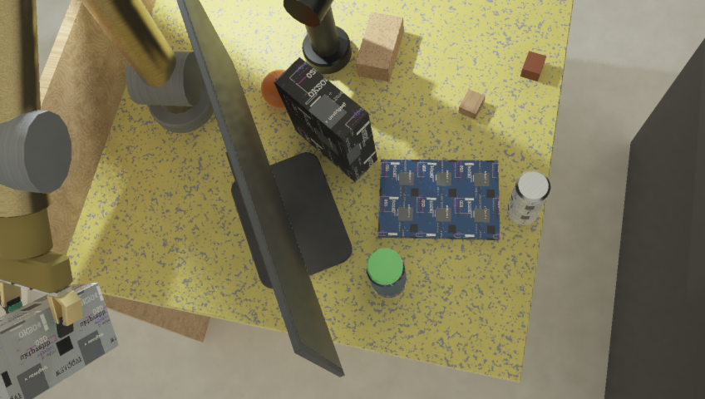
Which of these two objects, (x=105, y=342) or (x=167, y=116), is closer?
(x=105, y=342)

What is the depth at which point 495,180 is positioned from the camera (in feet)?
3.813

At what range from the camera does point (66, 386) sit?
1.993 meters

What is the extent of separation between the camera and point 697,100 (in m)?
1.463

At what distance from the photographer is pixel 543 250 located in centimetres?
196.8

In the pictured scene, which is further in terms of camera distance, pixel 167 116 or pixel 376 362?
pixel 376 362

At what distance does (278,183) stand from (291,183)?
2.4cm

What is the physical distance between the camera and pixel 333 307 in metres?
1.136

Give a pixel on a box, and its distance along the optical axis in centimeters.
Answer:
(327, 119), 103.4 centimeters

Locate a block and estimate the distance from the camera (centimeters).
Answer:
[471, 104], 120.2 centimeters

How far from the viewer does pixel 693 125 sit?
1.461 meters

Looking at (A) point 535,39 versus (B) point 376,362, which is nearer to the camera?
(A) point 535,39

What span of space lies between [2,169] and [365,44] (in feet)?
2.273

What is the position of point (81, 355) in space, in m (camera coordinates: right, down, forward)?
(-0.354, 0.204, 0.874)

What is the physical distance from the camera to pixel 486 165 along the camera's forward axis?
3.849 ft

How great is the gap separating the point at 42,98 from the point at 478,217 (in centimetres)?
74.6

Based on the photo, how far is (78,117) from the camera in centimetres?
118.4

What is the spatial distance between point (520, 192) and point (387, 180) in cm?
25.3

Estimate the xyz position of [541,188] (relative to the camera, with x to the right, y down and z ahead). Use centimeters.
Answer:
(29.0, -1.7, 102.4)
